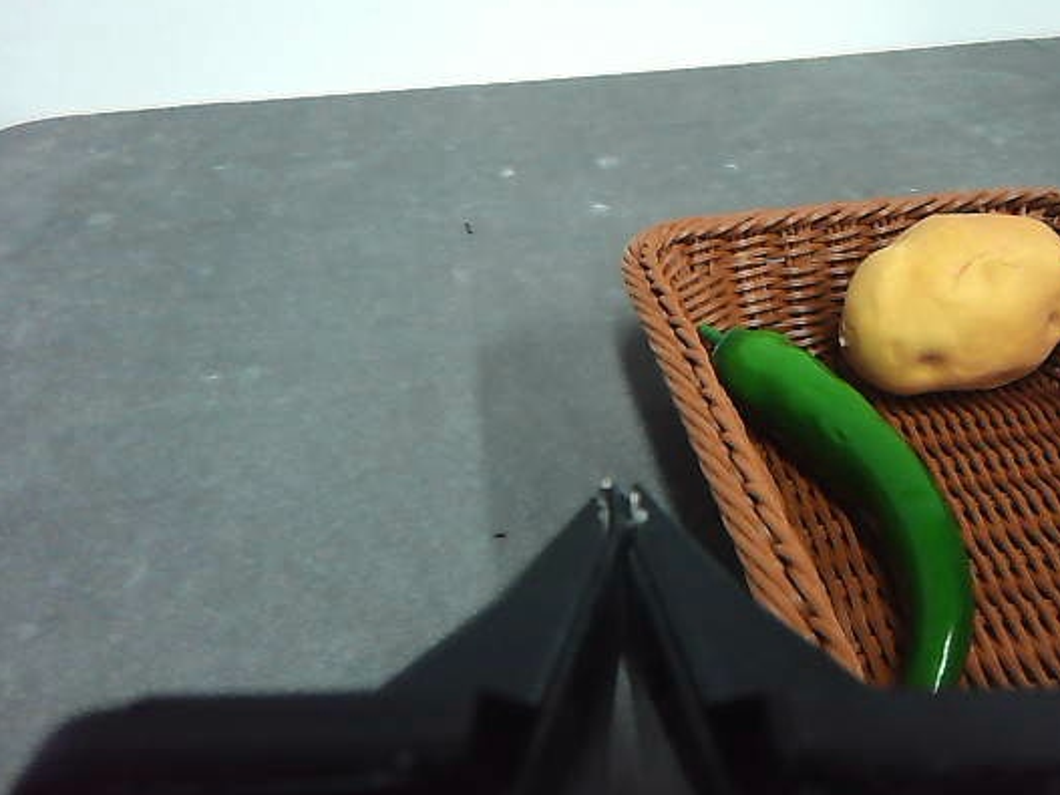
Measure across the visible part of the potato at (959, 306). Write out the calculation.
Real span ≈ 6.5 cm
Endpoints: (953, 213), (966, 389)
Span in pixels = √((966 - 953)² + (389 - 213)²) = 176 px
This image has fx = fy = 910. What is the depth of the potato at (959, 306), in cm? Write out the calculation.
Distance = focal length × real span / span in pixels = 910 × 6.5 / 176 = 33.6 cm
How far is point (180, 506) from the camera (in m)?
0.317
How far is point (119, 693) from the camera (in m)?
0.253
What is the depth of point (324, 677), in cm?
25.6
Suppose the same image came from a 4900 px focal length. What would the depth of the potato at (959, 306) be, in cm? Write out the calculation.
Distance = focal length × real span / span in pixels = 4900 × 6.5 / 176 = 181.0 cm
